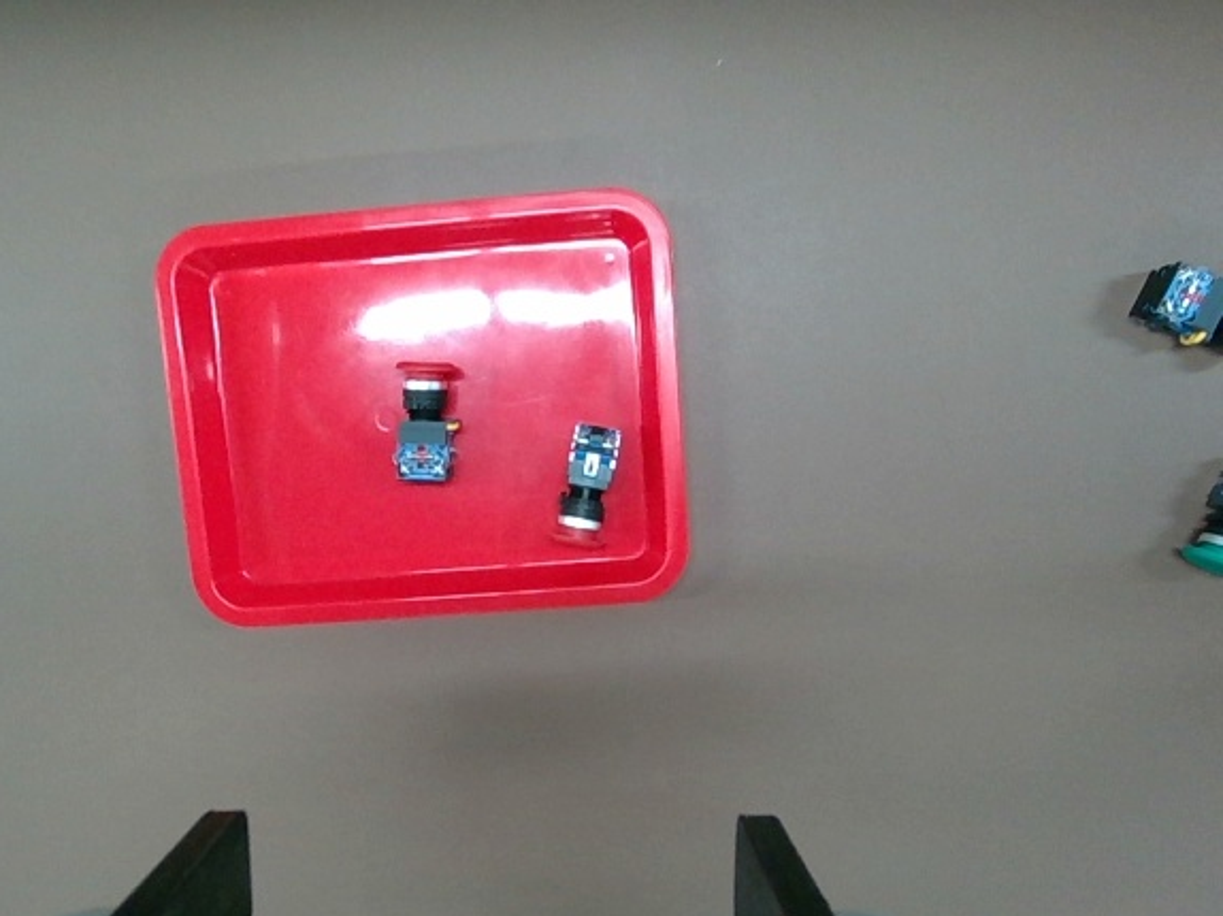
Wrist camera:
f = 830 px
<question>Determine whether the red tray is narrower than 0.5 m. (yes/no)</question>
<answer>Yes.</answer>
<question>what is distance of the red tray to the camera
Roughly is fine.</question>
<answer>Around 0.56 m.</answer>
